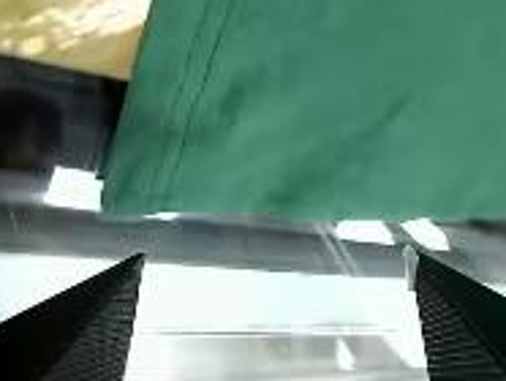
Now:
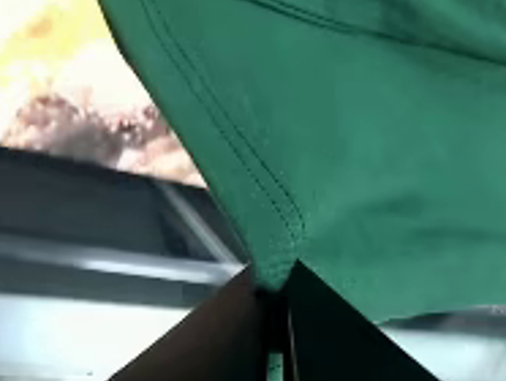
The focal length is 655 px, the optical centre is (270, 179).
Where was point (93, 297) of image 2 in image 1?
[158, 257]
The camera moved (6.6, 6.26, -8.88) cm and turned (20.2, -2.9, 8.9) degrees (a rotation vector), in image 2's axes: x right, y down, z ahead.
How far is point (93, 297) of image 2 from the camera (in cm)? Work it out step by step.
Match in image 1: (158, 257)
Lens distortion: small
Corrected for the turn = (158, 257) rotated by (-20.2, 2.9, -8.9) degrees = (215, 527)
Shift in y = 527 − 297 = 230 px
Pixels from centre = 527 − 179 = 348 px
Depth = (focal length × move down − pixels from centre × move ahead) / shift = (655 × 6.26 − 348 × (-8.88)) / 230 = (4100.3 − (-3090.24)) / 230 = 7190.54 / 230 = 31.3 cm
